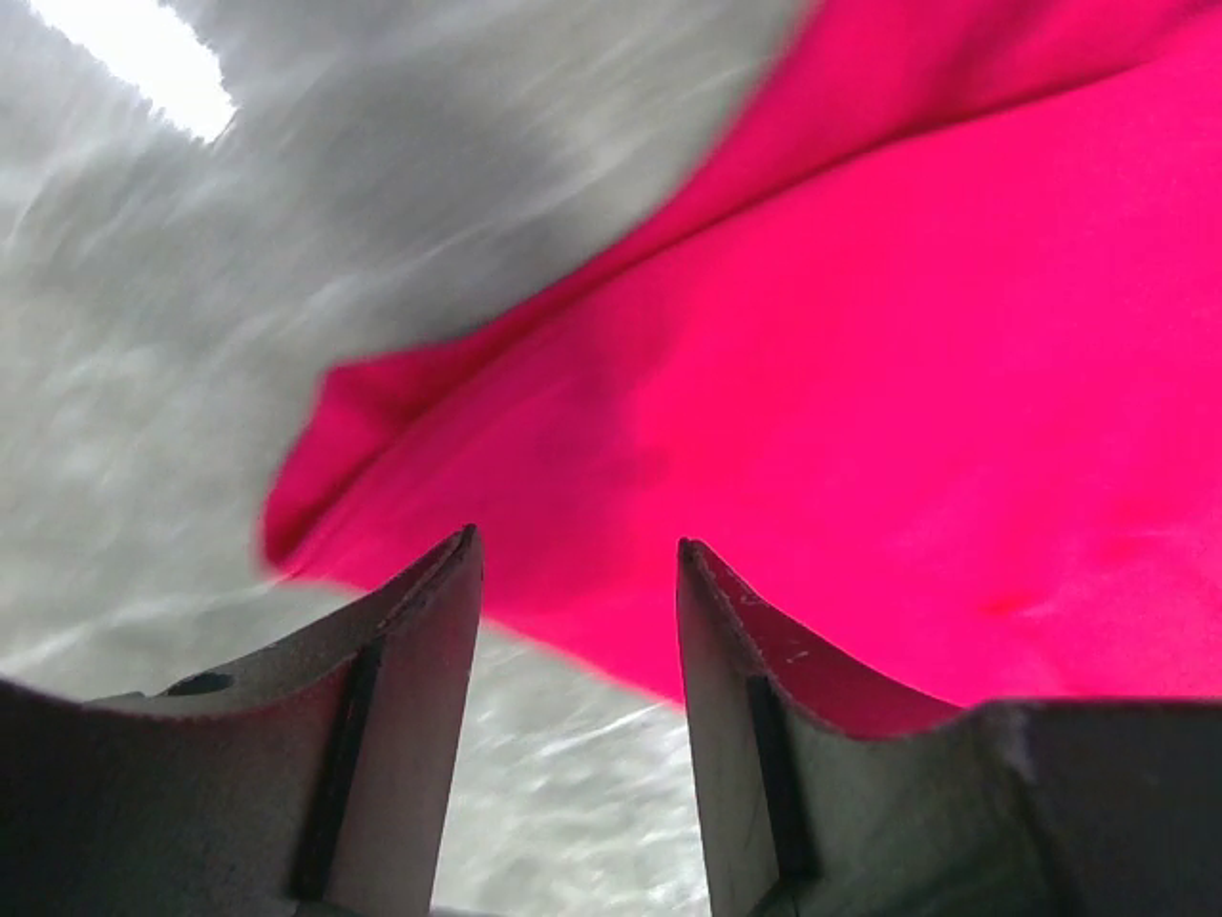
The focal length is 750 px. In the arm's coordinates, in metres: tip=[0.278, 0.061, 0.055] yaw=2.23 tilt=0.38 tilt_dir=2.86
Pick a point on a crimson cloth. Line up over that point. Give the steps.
Crimson cloth: at (902, 362)
Spot straight below the gripper: (531, 431)
Gap right in the image ≈ 0.097 m
Gap up in the image ≈ 0.009 m
Image right, in the arm's axes = (cos(yaw), sin(yaw)) = (cos(2.23), sin(2.23)) = (-0.612, 0.790)
Image up, in the arm's axes = (-sin(yaw), cos(yaw)) = (-0.790, -0.612)
Move = gap right · image right + gap up · image up = 0.097 · (-0.612, 0.790) + 0.009 · (-0.790, -0.612) = (-0.066, 0.071) m
Goal = tip + move = (0.278, 0.061) + (-0.066, 0.071) = (0.212, 0.132) m
Distance to move = √((-0.066)² + 0.071²) = 0.097 m
Lined up before moving (within 0.02 m)? 0.097 ≥ 0.02, so no
